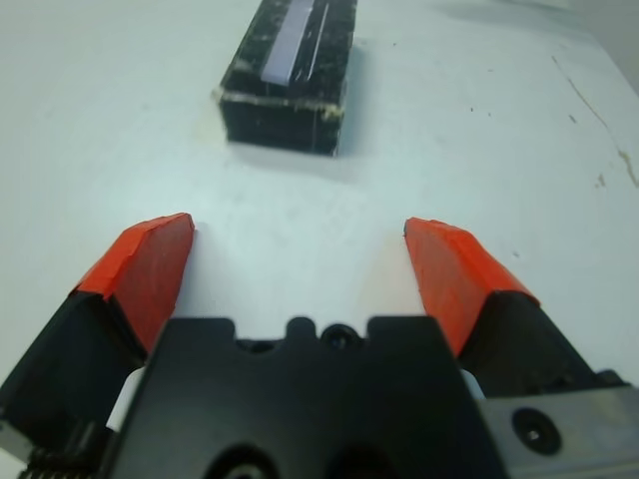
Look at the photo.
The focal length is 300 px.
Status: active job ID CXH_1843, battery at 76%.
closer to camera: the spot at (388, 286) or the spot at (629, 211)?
the spot at (388, 286)
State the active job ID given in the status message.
The active job ID is CXH_1843.
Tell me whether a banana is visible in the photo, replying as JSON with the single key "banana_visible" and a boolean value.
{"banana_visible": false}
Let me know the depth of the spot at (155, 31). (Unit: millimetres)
205 millimetres
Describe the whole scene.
A gripper with two orange-tipped fingers is open over a pale surface. Beyond the fingers lies a dark object with a lighter strip along its top. The surface has a few marks and a thin crack-like line on the right.
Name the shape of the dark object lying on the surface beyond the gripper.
It is a rectangular block.
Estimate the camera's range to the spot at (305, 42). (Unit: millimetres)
151 millimetres
